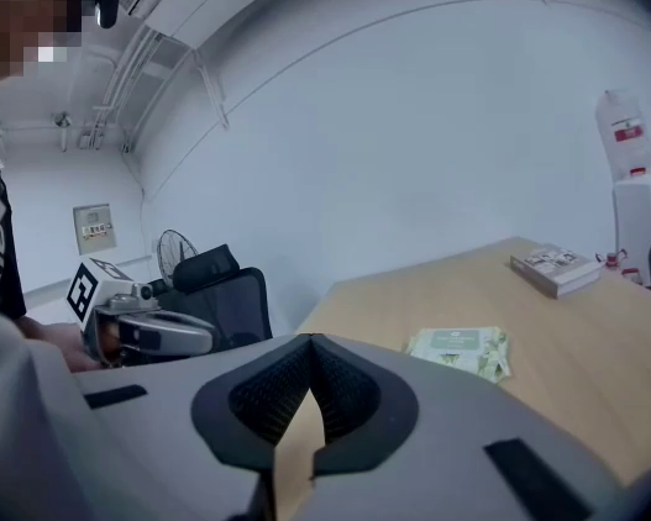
How much distance separates the camera from the surface at x=320, y=219? Don't use digits.
Answer:
one hundred three centimetres
What depth would a depth sensor at the camera report for the pack at x=461, y=347? Don't use digits.
Answer:
twenty-six centimetres
Quick sanity check: the surface at x=330, y=296 more than 44 centimetres out from the camera? (Y/N)
Answer:
Y
